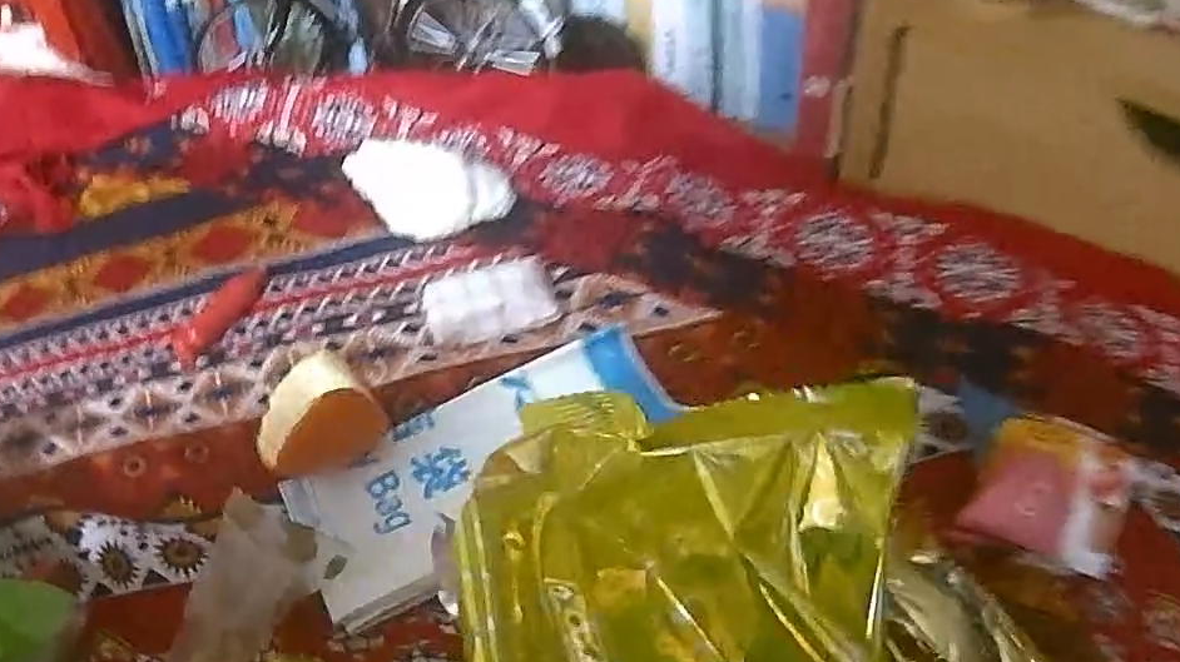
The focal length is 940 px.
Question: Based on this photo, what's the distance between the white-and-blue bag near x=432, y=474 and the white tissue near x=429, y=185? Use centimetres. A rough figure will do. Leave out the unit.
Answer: 12

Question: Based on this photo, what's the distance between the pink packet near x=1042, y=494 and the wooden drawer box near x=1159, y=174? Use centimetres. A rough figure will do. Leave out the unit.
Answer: 14

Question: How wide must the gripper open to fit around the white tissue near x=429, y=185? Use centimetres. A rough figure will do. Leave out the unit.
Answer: 4

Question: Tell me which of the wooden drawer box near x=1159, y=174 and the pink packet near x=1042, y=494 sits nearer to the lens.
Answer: pink packet

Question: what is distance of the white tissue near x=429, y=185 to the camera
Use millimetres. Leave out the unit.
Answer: 325

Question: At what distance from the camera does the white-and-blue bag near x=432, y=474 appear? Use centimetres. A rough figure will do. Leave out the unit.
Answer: 27

